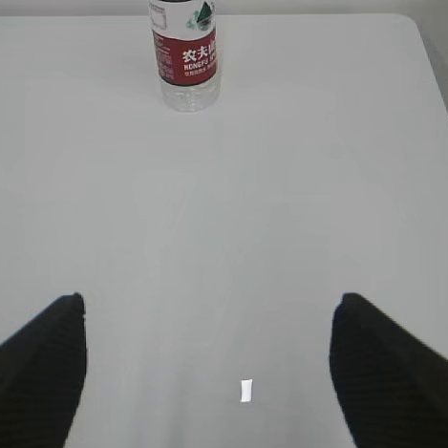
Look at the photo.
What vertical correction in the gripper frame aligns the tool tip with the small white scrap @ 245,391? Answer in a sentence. Move the gripper 0.167 metres down.
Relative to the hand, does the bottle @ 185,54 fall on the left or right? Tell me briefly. Left, no doubt.
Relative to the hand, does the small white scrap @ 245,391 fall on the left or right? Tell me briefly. Right, no doubt.
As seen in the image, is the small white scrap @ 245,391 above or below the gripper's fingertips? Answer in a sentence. In the image, the small white scrap @ 245,391 is below the gripper's fingertips.
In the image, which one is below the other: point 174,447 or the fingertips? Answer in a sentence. Point 174,447 appears below the fingertips in the image.
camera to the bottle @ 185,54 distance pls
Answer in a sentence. Its depth is about 0.449 metres.
